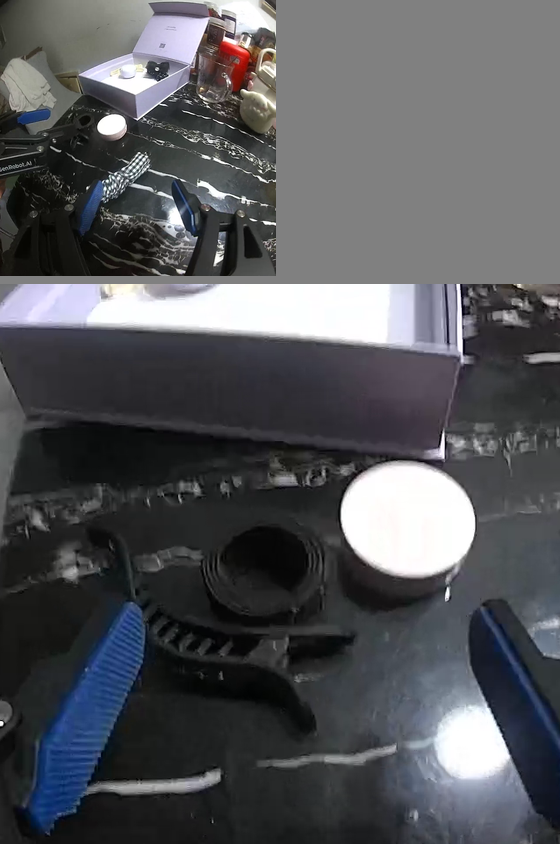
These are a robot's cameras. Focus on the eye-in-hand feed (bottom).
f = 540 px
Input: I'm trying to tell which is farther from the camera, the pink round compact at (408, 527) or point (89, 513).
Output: Point (89, 513).
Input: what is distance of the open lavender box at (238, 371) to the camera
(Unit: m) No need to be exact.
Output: About 0.22 meters.
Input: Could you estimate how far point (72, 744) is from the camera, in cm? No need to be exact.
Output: About 8 centimeters.
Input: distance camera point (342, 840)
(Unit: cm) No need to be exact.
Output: About 16 centimeters.
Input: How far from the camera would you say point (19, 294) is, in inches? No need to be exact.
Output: About 9 inches.
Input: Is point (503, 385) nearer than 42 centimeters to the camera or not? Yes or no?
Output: Yes.
